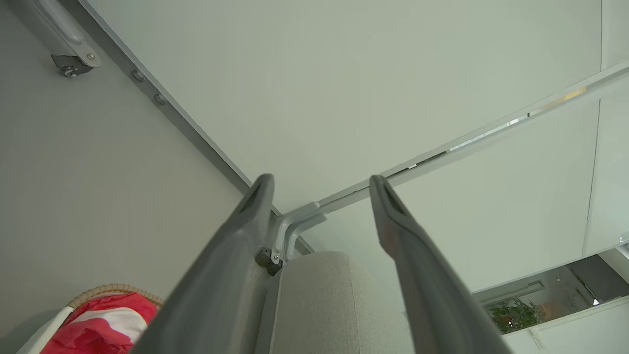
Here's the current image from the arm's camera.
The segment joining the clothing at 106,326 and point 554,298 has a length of 651 cm.
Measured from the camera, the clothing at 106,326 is 29 cm away.
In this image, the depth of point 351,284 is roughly 64 cm.
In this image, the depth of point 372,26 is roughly 61 cm.
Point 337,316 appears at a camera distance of 57 cm.
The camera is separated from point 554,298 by 422 cm.
